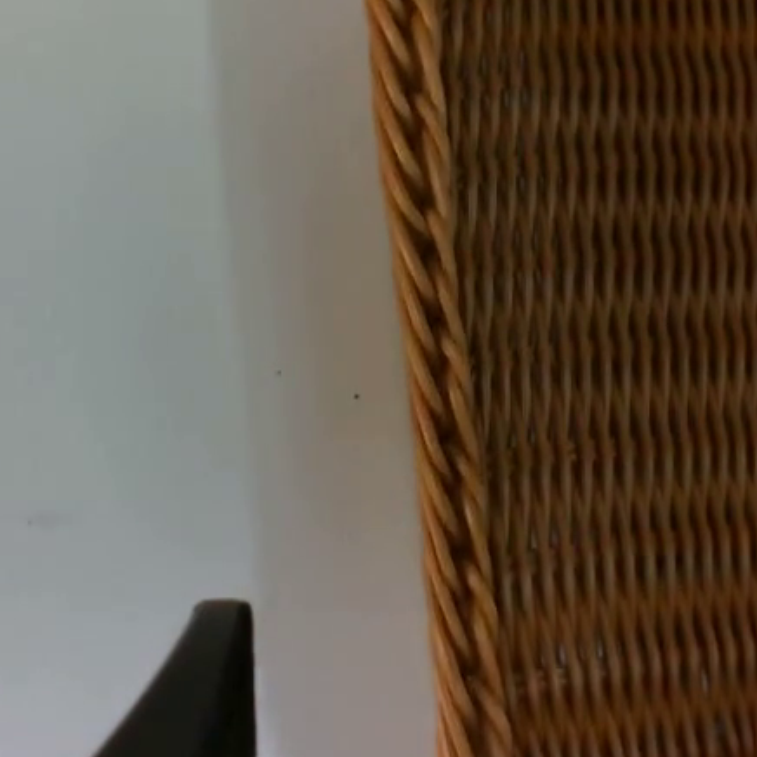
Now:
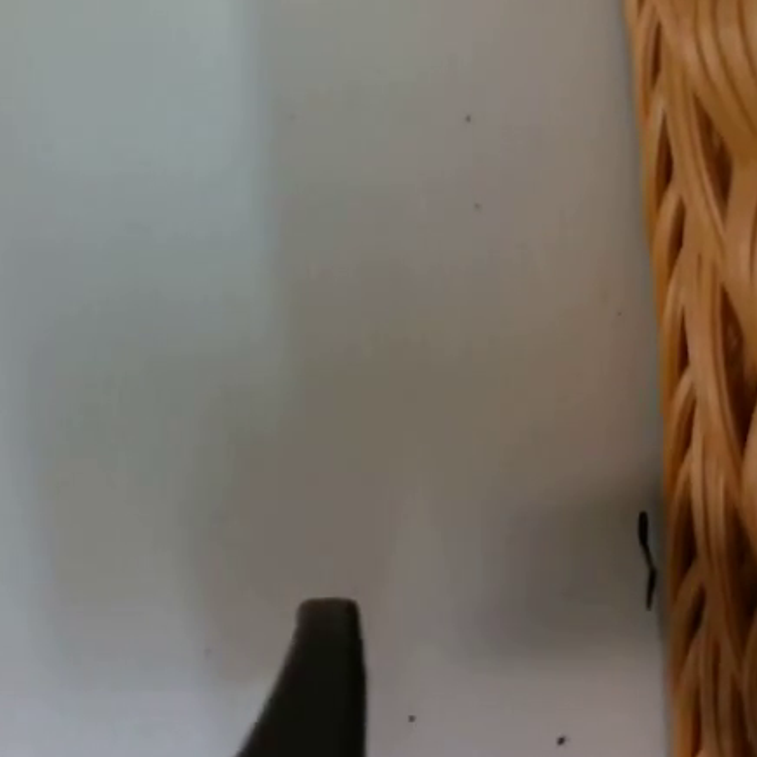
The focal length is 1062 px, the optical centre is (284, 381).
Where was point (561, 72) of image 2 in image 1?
[365, 66]
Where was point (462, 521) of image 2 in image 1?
[320, 271]
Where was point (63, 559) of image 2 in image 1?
[126, 266]
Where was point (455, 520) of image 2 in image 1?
[316, 270]
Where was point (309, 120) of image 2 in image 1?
[248, 79]
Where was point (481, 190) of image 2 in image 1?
[328, 116]
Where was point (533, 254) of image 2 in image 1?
[354, 147]
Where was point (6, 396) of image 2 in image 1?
[105, 188]
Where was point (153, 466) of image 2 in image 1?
[170, 227]
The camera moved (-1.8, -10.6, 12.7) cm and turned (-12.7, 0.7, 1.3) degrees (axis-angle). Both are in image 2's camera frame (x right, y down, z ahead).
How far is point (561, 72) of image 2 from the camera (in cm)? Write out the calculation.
Same point in image 1: (365, 66)
Lens distortion: small
Corrected for the turn = (365, 66) rotated by (12.7, -0.7, -1.3) degrees = (349, -214)
Disparity in y = -214 - 72 = -286 px
Pixels from centre = -214 - 381 = -595 px
Depth = (focal length * move down - pixels from centre * move ahead) / disparity = (1062 * (-10.6) - (-595) * 12.7) / (-286) = (-11257.2 - (-7556.5)) / (-286) = -3700.7 / (-286) = 12.9 cm
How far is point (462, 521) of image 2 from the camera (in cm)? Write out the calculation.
Same point in image 1: (320, 271)
Lens distortion: small
Corrected for the turn = (320, 271) rotated by (12.7, -0.7, -1.3) degrees = (303, 23)
Disparity in y = 23 - 521 = -498 px
Pixels from centre = 23 - 381 = -358 px
Depth = (focal length * move down - pixels from centre * move ahead) / disparity = (1062 * (-10.6) - (-358) * 12.7) / (-498) = (-11257.2 - (-4546.6)) / (-498) = -6710.6 / (-498) = 13.5 cm
